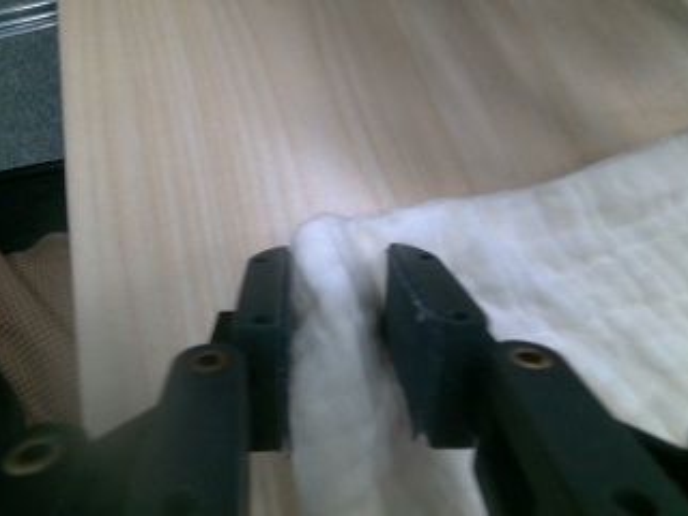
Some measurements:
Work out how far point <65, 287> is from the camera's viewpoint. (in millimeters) Close to 205 mm.
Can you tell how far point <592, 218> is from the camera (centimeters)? It's 10.7 cm away.
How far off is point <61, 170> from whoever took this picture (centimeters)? Roughly 29.3 cm from the viewpoint.
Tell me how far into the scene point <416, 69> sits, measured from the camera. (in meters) Roughly 0.146 m from the viewpoint.
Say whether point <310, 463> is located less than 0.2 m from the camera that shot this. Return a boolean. True
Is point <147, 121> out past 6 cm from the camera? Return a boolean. True
